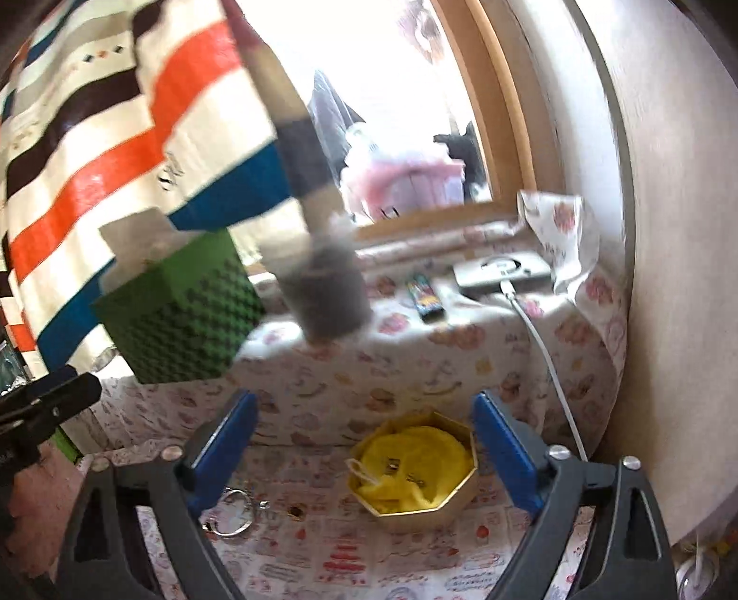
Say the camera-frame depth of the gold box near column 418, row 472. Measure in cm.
23.4 cm
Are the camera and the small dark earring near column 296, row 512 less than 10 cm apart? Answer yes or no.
No
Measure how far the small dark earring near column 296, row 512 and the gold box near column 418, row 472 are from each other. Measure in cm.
13.5 cm
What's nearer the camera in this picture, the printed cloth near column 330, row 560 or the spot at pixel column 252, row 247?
The printed cloth near column 330, row 560
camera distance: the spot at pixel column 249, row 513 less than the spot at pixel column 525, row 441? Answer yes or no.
No
